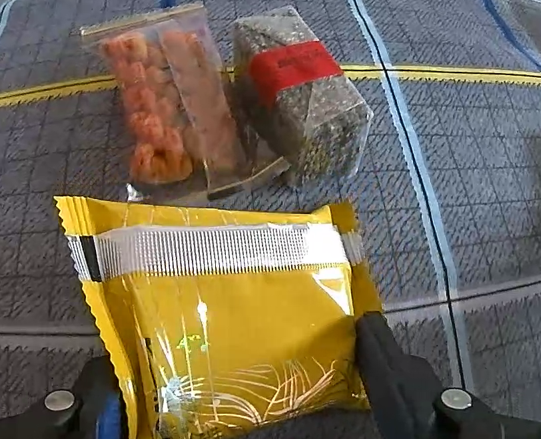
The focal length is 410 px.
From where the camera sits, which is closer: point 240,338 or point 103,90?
point 240,338

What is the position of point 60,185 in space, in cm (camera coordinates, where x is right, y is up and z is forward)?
(-8.0, 1.3, 14.2)

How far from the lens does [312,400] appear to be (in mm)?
101

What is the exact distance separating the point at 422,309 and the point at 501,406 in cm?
4.9

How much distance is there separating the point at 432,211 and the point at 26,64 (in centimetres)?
19.9

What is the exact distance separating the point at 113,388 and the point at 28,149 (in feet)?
0.375

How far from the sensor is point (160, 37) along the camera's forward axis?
15.1cm

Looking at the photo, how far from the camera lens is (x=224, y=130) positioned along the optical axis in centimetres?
13.4

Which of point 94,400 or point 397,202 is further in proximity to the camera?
point 397,202

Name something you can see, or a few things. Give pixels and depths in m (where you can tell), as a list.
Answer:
- yellow snack packet (221, 309): 0.097 m
- red band (295, 66)

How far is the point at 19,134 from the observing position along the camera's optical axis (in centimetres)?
15.0

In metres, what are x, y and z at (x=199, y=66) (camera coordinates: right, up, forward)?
(-0.026, 0.057, 0.145)

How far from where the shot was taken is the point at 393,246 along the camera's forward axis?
143mm

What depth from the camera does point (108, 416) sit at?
0.074 meters

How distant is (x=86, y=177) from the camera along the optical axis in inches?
5.67

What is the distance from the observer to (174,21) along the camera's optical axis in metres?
0.159

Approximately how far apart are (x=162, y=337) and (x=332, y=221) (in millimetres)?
61

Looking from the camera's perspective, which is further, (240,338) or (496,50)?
(496,50)
